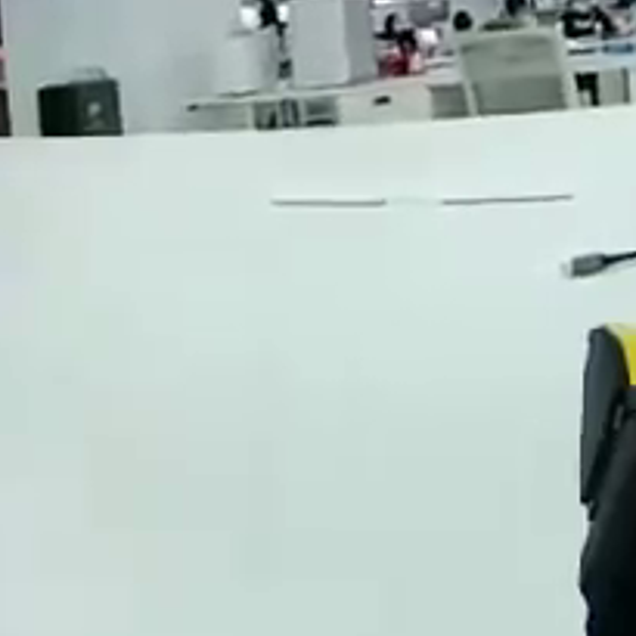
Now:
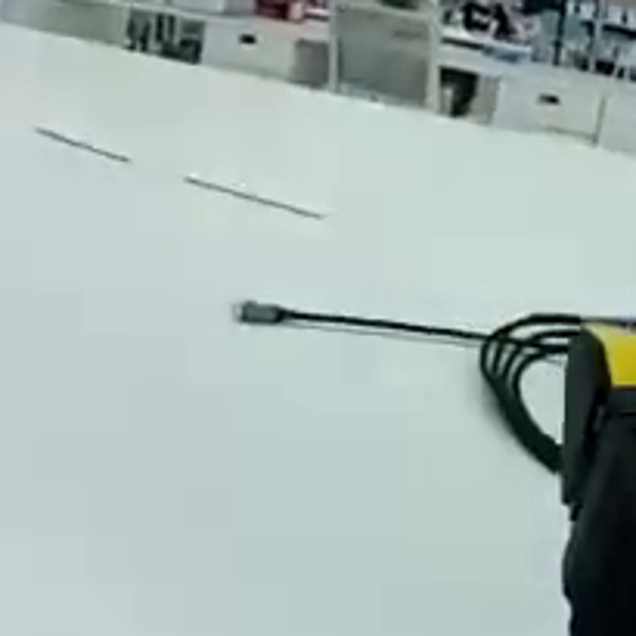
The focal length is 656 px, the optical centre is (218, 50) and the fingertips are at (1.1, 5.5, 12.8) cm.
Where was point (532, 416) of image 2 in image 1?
out of view
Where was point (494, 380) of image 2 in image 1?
out of view
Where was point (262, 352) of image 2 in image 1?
[609, 289]
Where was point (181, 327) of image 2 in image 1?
[534, 295]
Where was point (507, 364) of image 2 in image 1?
out of view
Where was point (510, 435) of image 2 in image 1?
out of view
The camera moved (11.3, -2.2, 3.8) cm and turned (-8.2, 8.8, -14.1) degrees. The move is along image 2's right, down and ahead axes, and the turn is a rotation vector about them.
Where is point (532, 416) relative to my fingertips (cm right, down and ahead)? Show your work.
Same point in image 1: out of view, so can't triangulate
Estimated depth ~ 25.5 cm
Right of the camera ~ 15.2 cm
Down from the camera ~ 17.8 cm
From the fingertips = (right, down, depth) - fingertips = (15.2, 17.8, 25.5) - (1.1, 5.5, 12.8) = (14.1, 12.3, 12.7) cm
Between the fingers? no
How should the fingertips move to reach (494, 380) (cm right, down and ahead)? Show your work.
Same point in image 1: out of view, so can't triangulate
Estimated depth ~ 27.5 cm
Right of the camera ~ 13.7 cm
Down from the camera ~ 16.4 cm
From the fingertips = (right, down, depth) - fingertips = (13.7, 16.4, 27.5) - (1.1, 5.5, 12.8) = (12.6, 10.9, 14.7) cm
Between the fingers? no
